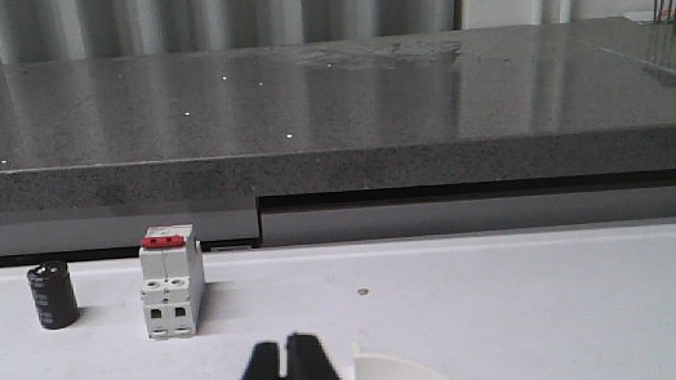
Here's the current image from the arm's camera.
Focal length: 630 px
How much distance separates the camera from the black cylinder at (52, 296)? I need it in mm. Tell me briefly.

Seen from the camera, the black cylinder at (52, 296) lies at a depth of 487 mm.

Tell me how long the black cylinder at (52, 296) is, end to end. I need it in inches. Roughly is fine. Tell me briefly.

The estimated length of the black cylinder at (52, 296) is 2 in.

